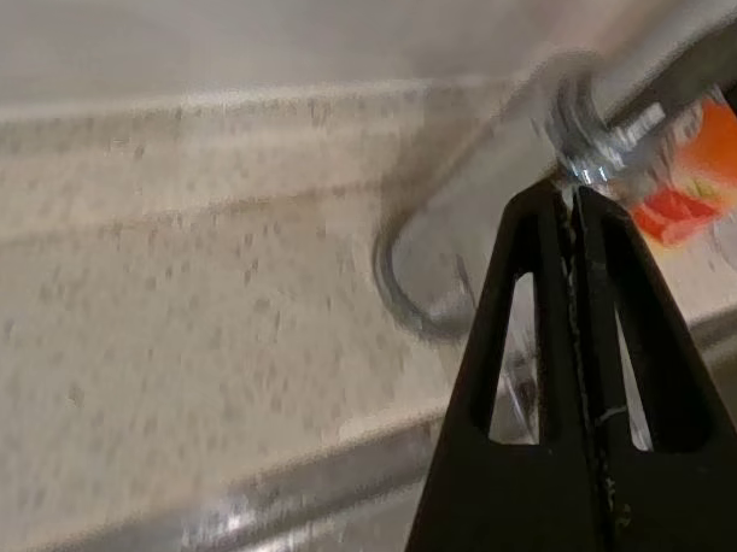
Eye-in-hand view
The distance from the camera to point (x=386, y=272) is 29.2 cm.
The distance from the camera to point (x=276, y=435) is 26.0 cm.
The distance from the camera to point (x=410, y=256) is 28.6 cm.
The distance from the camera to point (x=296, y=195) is 27.9 cm.
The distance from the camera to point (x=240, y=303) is 27.1 cm.
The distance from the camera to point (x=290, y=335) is 27.5 cm.
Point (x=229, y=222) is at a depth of 26.8 cm.
